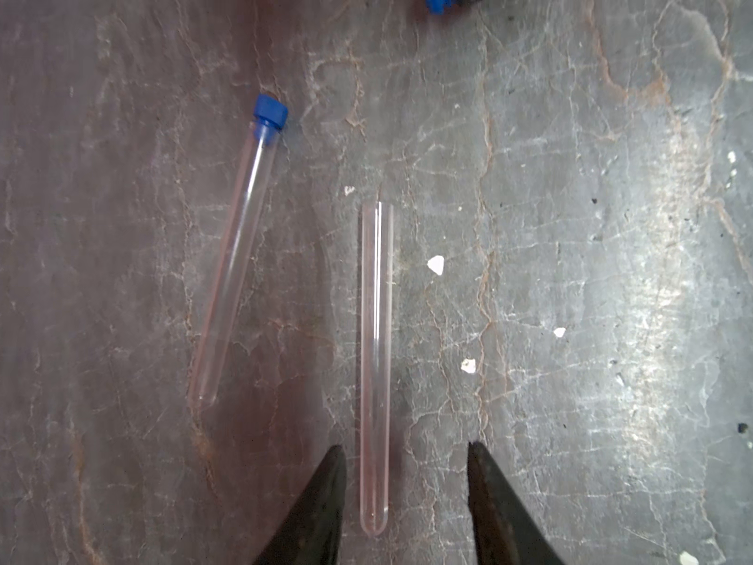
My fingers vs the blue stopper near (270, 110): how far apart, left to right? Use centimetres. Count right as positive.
-7.2
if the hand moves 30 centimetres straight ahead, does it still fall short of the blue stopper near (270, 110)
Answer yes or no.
No
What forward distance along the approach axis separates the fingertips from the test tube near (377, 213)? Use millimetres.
95
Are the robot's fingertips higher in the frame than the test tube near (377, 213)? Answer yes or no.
No
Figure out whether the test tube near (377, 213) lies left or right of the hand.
left
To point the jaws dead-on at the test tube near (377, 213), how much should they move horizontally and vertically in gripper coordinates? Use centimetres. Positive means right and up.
-1.6, 4.4
